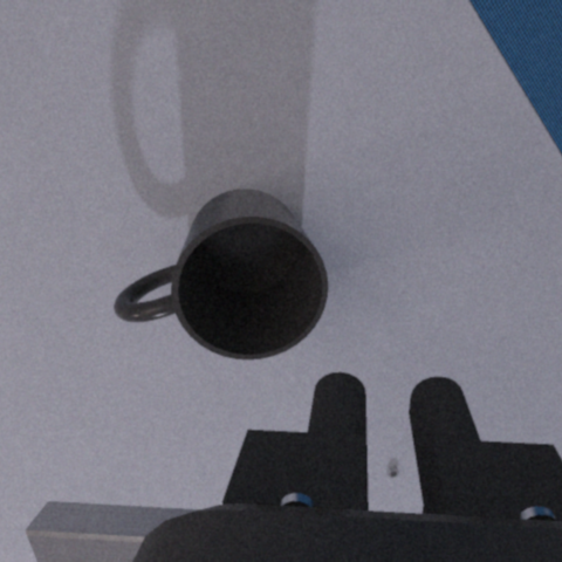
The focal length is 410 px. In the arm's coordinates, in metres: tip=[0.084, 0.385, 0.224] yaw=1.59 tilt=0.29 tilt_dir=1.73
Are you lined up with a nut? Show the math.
Nut: pixel (392, 471)
Going straight down, the gripper lands at: (293, 234)
Gap right in the picture ≈ 0.088 m
Gap up in the picture ≈ -0.223 m
Picture right, in the arm's axes = (cos(yaw), sin(yaw)) = (cos(1.59), sin(1.59)) = (-0.019, 1.000)
Picture up, in the arm's axes = (-sin(yaw), cos(yaw)) = (-1.000, -0.019)
Move = gap right × picture right + gap up × picture up = 0.088 × (-0.019, 1.000) + (-0.223) × (-1.000, -0.019) = (0.221, 0.092) m
Target = tip + move = (0.084, 0.385) + (0.221, 0.092) = (0.305, 0.477) m
Length of the move = √(0.221² + 0.092²) = 0.239 m
Lined up (within 0.02 m)? 0.239 ≥ 0.02, so no
